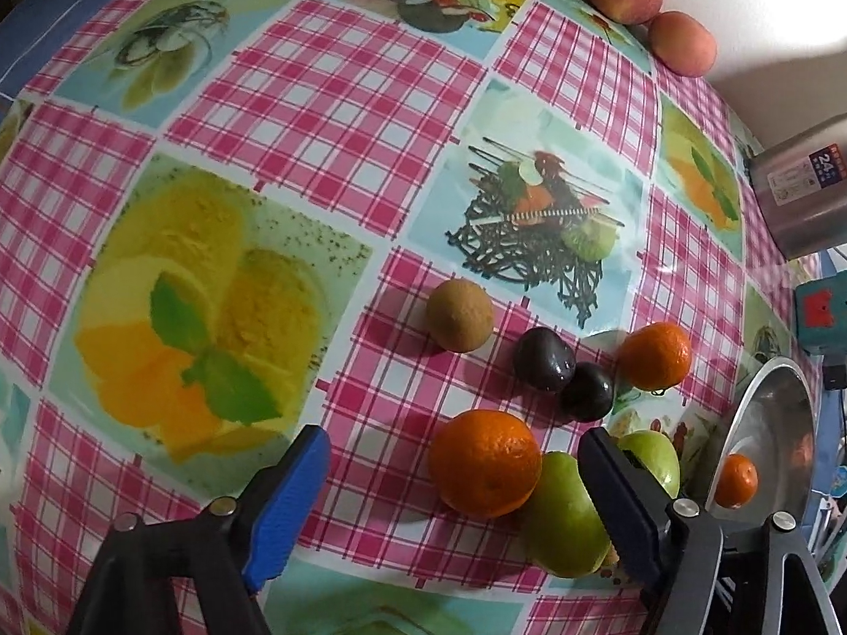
Question: Quick one: in the image, is the orange near (484, 457) right of the steel basin near (768, 424) or left of it? Format: JSON
Answer: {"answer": "left"}

Question: In the robot's view, is the orange near (484, 457) wider than 2 centimetres? Format: JSON
Answer: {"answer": true}

Question: Against the steel basin near (768, 424) as a reference, what is the depth of the orange near (484, 457) relative to the camera? Answer farther or closer. Format: JSON
Answer: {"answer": "closer"}

